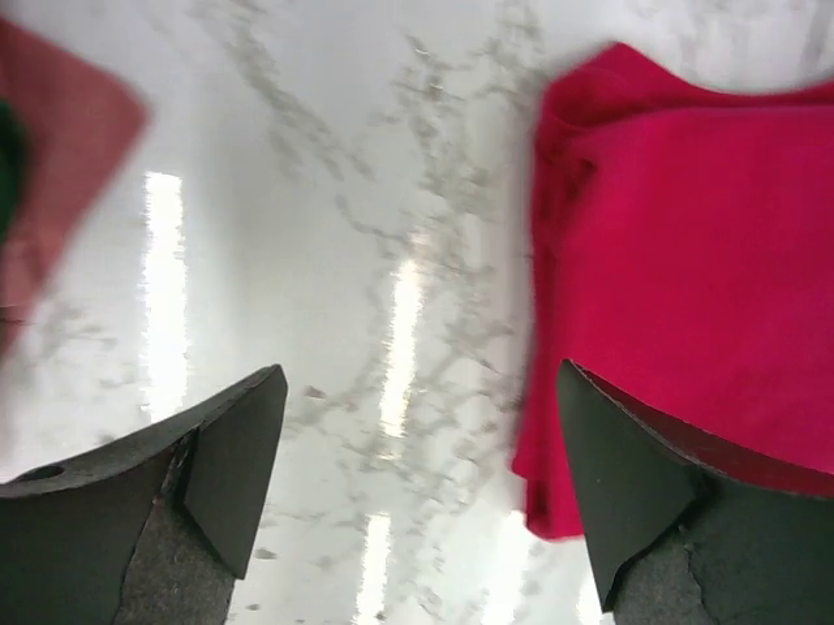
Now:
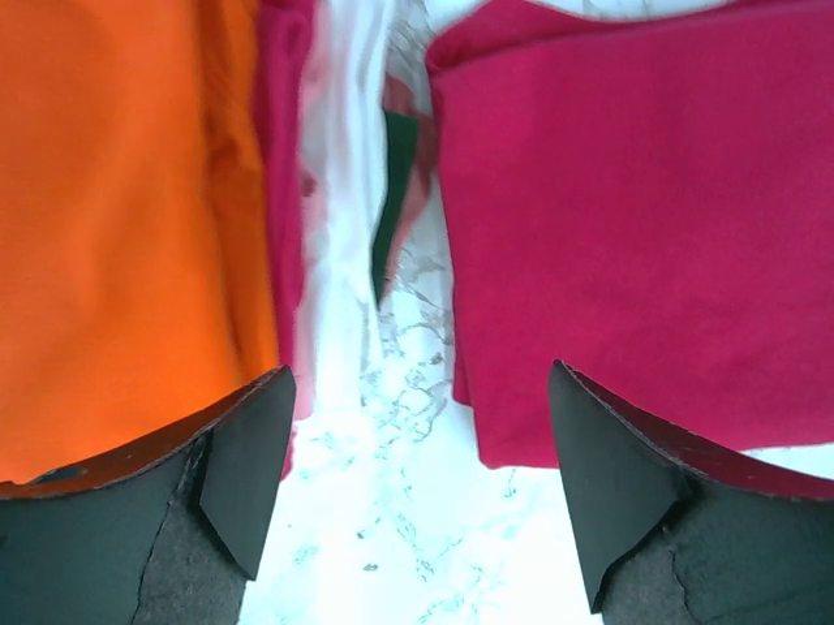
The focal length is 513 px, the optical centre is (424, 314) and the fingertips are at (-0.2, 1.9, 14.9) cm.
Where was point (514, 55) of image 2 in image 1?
[646, 122]
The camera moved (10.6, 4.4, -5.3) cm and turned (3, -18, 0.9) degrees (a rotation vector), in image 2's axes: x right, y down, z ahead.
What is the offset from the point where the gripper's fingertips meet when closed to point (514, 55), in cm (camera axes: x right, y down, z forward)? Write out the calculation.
In image 1: (646, 122)
Lens distortion: small
Without the rotation = (646, 122) rotated by (-3, 18, -0.9) degrees = (864, 109)
Parallax in x = 864 - 514 = 350 px
Pixels from centre = 864 - 424 = 440 px
Depth = (focal length * move right - pixels from centre * move ahead) / parallax = (513 * 10.6 - 440 * (-5.3)) / 350 = (5437.8 - (-2332)) / 350 = 7769.8 / 350 = 22.2 cm
Right of the camera = (x - centre x) * depth / focal length = (514 - 424) * 22.2 / 513 = 3.9 cm
Down from the camera = (y - centre y) * depth / focal length = (55 - 314) * 22.2 / 513 = -11.2 cm
Offset = (right, down, depth) - fingertips = (3.9, -11.2, 22.2) - (-0.2, 1.9, 14.9) = (4.1, -13.1, 7.3) cm
Would closing now pinch that exact spot? no
